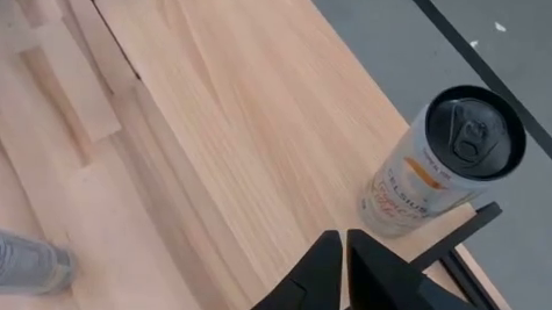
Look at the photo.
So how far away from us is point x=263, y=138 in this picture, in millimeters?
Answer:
358 mm
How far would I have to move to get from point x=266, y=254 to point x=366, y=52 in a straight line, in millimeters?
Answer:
1432 mm
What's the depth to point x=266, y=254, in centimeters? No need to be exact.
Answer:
32 cm
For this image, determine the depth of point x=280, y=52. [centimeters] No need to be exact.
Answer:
39 cm
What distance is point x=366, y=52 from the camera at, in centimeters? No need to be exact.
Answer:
160 cm
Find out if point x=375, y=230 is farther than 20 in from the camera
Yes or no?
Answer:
No
